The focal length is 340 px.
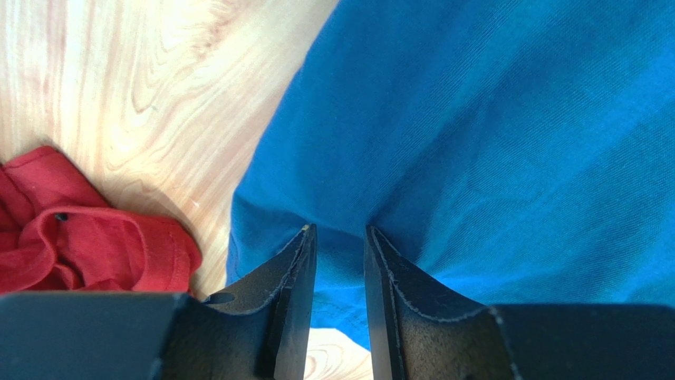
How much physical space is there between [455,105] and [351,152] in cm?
4.2

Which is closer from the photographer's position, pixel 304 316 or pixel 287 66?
pixel 304 316

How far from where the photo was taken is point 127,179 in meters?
0.214

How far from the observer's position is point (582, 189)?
4.47 inches

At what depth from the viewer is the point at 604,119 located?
101 mm

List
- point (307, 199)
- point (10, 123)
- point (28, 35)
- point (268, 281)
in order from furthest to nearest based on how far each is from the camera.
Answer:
point (10, 123)
point (28, 35)
point (307, 199)
point (268, 281)

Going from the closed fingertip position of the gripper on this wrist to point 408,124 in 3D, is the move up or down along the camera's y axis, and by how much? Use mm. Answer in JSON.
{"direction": "up", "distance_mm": 43}

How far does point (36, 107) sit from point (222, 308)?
23.1 centimetres

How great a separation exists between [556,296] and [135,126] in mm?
217

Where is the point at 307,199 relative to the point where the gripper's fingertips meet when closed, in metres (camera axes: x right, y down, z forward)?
(-0.015, -0.016, 0.001)

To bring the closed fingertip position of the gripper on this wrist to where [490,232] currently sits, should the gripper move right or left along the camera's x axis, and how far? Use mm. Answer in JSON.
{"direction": "right", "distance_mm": 56}

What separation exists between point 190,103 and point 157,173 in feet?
0.201

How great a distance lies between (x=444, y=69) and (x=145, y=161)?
0.564 feet

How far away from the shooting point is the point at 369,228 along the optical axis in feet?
0.454

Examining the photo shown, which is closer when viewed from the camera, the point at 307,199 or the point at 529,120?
the point at 529,120

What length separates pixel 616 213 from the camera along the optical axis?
0.112m

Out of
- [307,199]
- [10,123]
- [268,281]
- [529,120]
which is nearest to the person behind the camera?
[268,281]

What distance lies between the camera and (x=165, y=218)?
21.2 centimetres

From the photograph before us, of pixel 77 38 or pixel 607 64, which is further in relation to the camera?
pixel 77 38

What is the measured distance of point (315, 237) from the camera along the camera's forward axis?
13.4 centimetres

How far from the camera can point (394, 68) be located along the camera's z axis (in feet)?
0.378

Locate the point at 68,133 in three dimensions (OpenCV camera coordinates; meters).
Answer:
(-0.170, -0.037, 0.210)

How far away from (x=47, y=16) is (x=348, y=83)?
156mm

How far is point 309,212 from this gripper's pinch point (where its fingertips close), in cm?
1.8

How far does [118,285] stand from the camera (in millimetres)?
207

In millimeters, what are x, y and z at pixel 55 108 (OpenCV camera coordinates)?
(-171, -51, 202)

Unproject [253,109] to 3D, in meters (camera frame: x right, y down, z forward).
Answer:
(-0.038, -0.036, 0.147)
